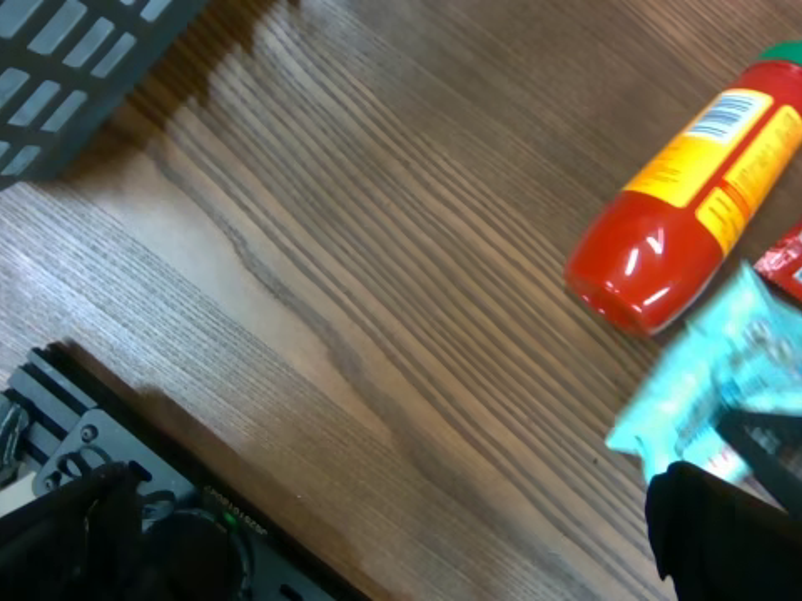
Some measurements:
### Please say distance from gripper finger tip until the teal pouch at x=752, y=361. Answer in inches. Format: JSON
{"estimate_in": 10.1}

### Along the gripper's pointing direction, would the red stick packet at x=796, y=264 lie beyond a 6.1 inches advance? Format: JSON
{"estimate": true}

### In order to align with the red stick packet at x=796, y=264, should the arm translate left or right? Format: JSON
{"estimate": "right"}

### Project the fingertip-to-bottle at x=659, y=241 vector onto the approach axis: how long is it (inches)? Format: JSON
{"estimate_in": 6.5}

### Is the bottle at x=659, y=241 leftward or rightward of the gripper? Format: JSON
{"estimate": "right"}

